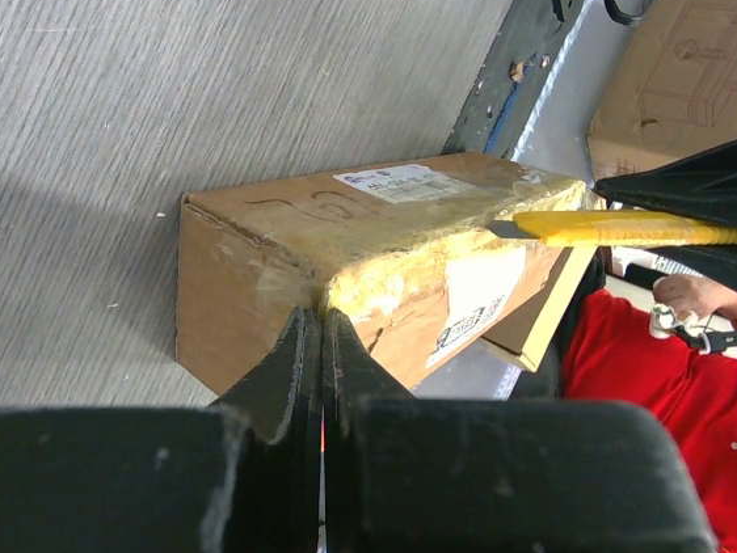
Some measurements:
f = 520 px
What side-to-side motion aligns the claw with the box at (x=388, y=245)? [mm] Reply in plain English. In the left-right direction, the box at (x=388, y=245) is displaced from the claw by 22 mm to the right.
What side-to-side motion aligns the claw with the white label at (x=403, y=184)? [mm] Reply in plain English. In the left-right direction, the white label at (x=403, y=184) is displaced from the claw by 37 mm to the right.
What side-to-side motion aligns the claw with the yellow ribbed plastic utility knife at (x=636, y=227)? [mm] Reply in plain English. In the left-right direction, the yellow ribbed plastic utility knife at (x=636, y=227) is displaced from the claw by 134 mm to the right.
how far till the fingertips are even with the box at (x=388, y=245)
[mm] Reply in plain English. Depth-wise, along the approach, the box at (x=388, y=245) lies in front of the fingers by 24 mm.
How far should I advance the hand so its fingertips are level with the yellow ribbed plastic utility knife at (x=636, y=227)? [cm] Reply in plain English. The fingertips would come level with the yellow ribbed plastic utility knife at (x=636, y=227) after a forward move of 6.5 cm.
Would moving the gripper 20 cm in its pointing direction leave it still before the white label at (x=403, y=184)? Nope.
